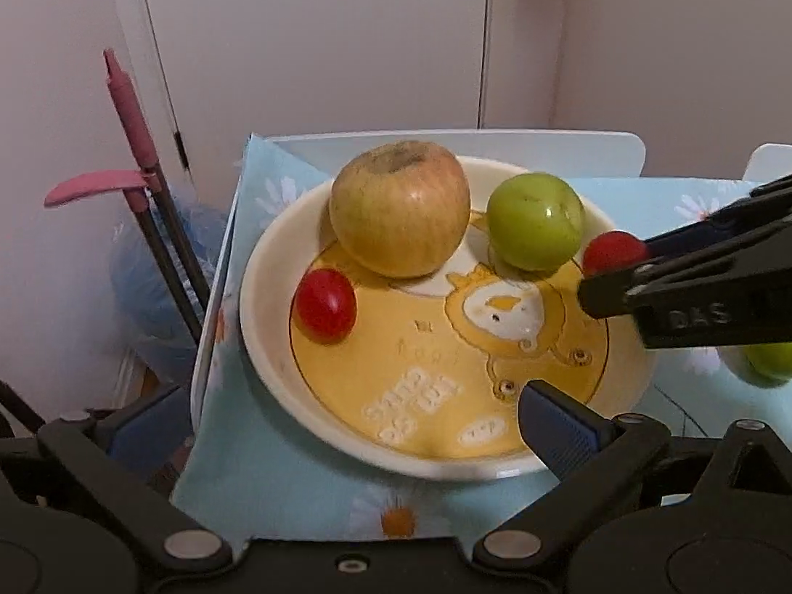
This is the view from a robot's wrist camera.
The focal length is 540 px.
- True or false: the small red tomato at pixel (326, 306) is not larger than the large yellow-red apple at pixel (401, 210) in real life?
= true
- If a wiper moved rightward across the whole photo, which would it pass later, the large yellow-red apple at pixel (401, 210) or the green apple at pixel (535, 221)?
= the green apple
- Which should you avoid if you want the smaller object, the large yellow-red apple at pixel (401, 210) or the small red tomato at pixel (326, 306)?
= the large yellow-red apple
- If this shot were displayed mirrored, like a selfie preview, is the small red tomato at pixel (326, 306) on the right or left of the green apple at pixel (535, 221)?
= right
